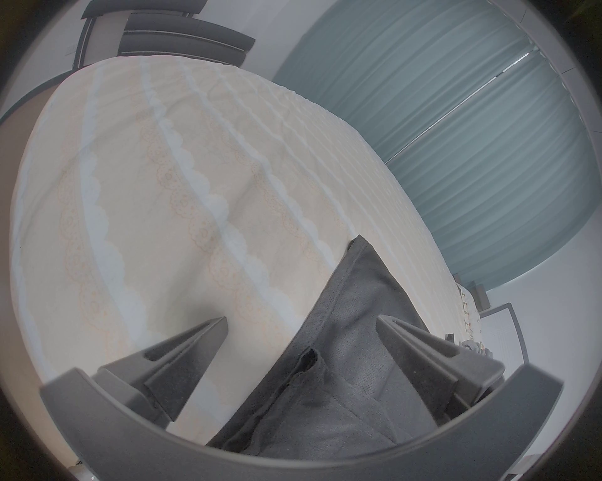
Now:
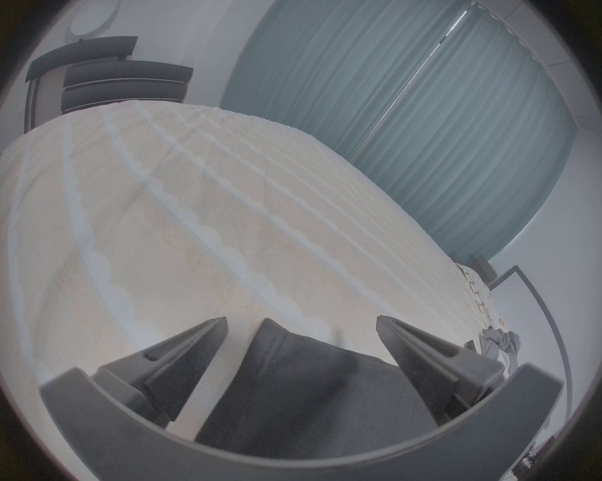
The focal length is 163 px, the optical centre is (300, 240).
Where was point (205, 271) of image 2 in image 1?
[326, 207]
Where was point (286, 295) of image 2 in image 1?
[358, 233]
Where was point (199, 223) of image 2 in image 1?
[318, 182]
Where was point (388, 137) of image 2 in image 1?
[425, 150]
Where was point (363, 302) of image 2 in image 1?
[389, 257]
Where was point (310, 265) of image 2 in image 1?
[366, 225]
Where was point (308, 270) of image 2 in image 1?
[366, 227]
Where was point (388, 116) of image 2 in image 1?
[430, 131]
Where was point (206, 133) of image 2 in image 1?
[296, 116]
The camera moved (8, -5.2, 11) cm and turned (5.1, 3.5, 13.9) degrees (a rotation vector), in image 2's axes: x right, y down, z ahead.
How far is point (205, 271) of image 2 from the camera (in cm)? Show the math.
In image 1: (326, 207)
Lens distortion: too large to triangulate
Estimated depth ~ 10.5 cm
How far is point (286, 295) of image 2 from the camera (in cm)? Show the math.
In image 1: (358, 233)
Lens distortion: small
Without the rotation = (358, 233) rotated by (-5.1, -3.5, -13.9) degrees = (345, 235)
Disparity in y = 235 - 295 = -60 px
Pixels from centre = 235 - 240 = -5 px
Depth = (focal length * move down - pixels from centre * move ahead) / disparity = (163 * (-5.2) - (-5) * 11) / (-60) = (-847.6 - (-55)) / (-60) = -792.6 / (-60) = 13.2 cm
